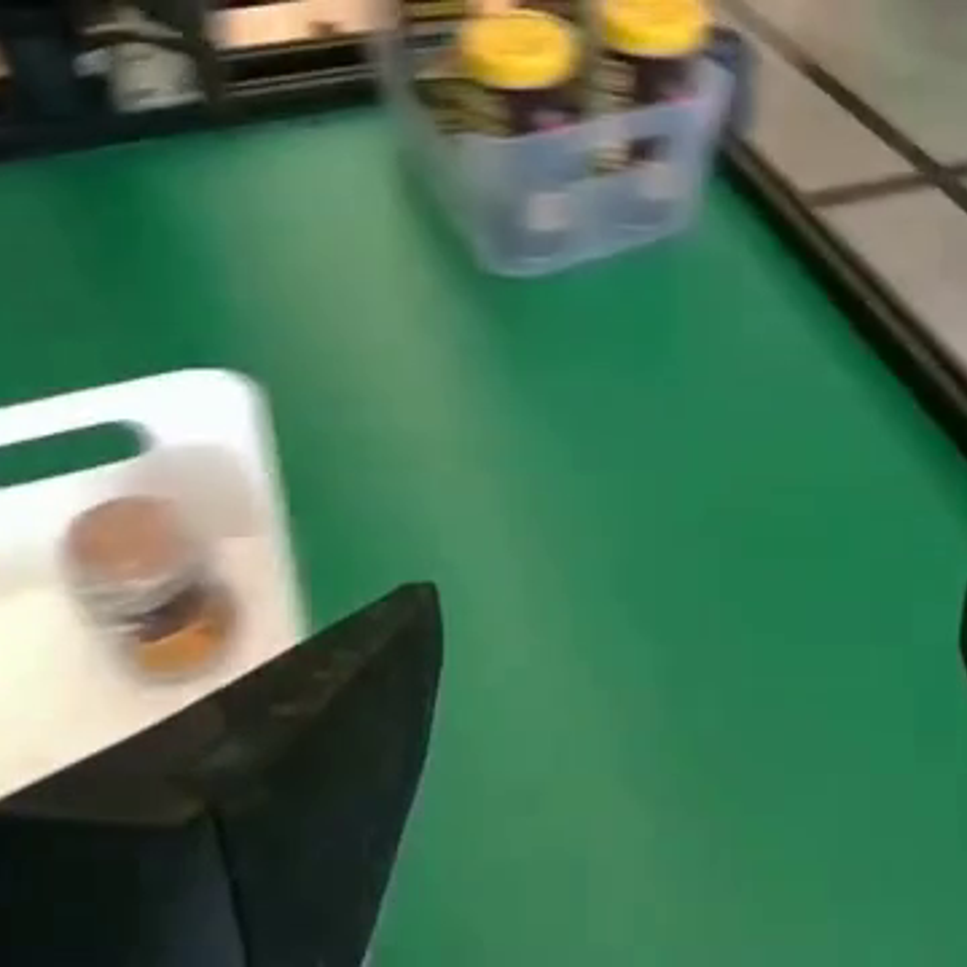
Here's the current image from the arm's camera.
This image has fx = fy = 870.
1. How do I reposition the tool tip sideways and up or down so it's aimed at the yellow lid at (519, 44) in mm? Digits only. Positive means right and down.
-50, -101
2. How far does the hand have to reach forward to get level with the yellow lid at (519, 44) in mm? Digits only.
331
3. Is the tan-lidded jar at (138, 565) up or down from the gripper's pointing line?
down
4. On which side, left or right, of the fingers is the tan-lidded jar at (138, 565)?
left
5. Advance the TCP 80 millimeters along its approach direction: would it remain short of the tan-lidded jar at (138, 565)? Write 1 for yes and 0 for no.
1
